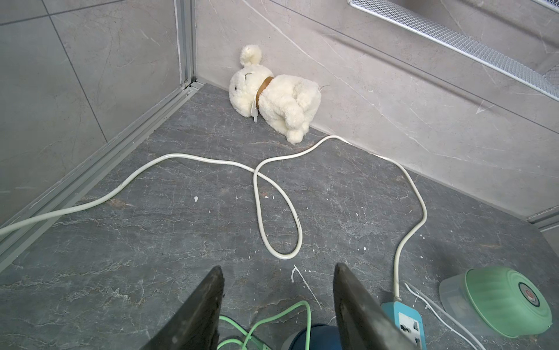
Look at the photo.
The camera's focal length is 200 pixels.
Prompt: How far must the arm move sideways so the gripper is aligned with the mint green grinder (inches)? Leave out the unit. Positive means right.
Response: +12.7

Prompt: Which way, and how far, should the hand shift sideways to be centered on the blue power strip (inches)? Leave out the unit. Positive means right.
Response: +7.5

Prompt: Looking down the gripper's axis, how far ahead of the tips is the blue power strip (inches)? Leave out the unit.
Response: 4.2

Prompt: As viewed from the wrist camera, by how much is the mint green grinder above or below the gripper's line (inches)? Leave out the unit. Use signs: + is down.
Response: +8.4

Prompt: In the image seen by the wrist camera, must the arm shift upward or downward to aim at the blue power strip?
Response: down

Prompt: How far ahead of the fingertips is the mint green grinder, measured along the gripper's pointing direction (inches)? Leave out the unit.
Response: 4.6

